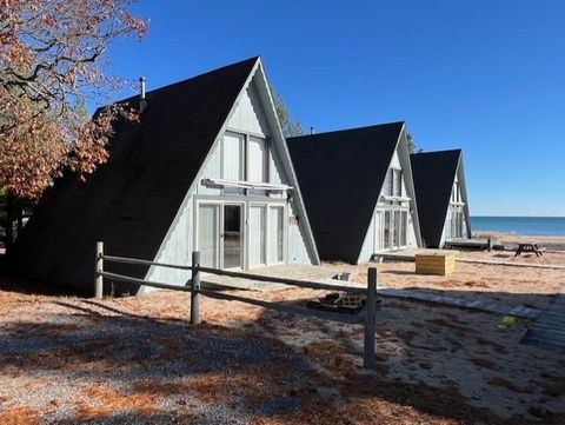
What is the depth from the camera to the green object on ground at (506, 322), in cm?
836.7
